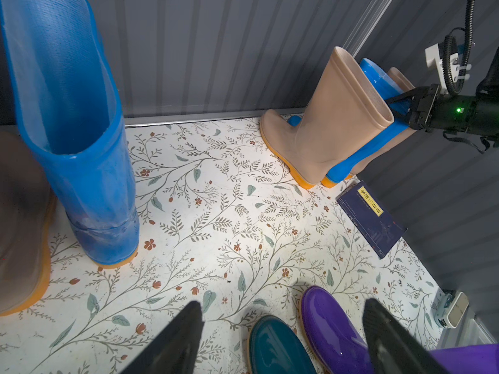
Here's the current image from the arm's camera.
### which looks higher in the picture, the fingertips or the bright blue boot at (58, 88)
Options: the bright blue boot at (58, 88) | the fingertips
the bright blue boot at (58, 88)

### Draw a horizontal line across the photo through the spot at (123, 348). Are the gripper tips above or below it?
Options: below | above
above

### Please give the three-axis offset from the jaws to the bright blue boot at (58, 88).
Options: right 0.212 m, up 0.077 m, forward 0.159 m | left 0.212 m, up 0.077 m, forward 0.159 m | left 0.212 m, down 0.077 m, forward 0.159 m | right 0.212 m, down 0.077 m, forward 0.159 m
left 0.212 m, up 0.077 m, forward 0.159 m

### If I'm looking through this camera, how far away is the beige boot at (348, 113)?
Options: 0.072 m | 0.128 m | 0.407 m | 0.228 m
0.407 m

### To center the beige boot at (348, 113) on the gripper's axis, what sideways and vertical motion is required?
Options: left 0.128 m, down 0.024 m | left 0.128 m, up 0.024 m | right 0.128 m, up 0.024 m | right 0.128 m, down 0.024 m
right 0.128 m, up 0.024 m

